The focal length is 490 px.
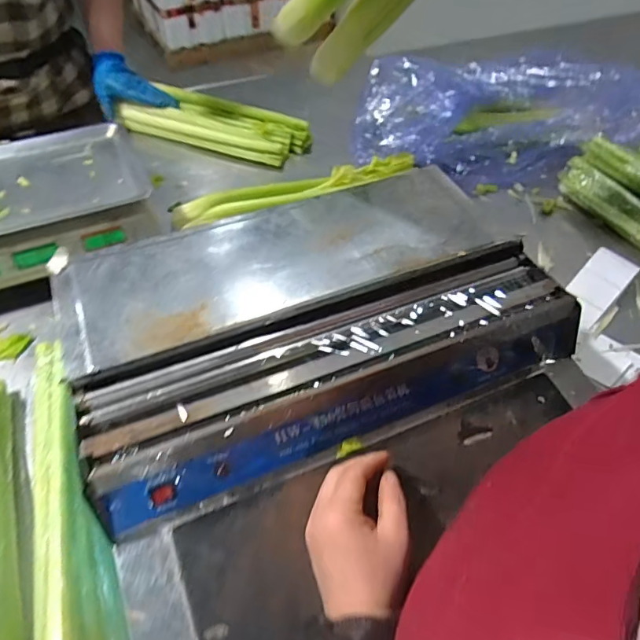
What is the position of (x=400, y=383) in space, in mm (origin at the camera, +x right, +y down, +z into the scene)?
(78, 61, 474)

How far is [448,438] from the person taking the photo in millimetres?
458

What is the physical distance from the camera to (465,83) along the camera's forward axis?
1000mm

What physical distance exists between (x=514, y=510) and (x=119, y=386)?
1.056 ft

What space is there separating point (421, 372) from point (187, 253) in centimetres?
27.9

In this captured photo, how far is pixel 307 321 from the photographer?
0.470 meters

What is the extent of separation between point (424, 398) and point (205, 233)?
297mm

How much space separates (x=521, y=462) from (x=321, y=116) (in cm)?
111.7

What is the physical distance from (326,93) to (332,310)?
854mm

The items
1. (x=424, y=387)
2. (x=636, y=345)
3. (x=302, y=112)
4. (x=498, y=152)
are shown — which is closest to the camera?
(x=424, y=387)

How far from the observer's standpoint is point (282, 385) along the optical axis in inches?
16.63

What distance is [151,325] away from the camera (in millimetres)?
469

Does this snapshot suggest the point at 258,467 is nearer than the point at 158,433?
No

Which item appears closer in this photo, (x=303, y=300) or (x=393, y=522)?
(x=393, y=522)

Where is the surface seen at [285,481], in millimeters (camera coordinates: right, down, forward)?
(-30, 142, 431)

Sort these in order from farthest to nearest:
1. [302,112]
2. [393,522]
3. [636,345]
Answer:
[302,112] → [636,345] → [393,522]

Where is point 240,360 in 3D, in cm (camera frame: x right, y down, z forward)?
(-7.2, 3.7, 44.8)

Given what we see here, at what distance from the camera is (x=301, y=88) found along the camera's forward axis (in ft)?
3.881

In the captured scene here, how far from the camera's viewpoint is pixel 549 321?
0.493 metres

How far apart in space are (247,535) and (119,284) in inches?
10.93

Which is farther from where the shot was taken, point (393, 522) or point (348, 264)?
point (348, 264)

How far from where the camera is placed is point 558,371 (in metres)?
0.527

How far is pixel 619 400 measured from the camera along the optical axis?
277 millimetres
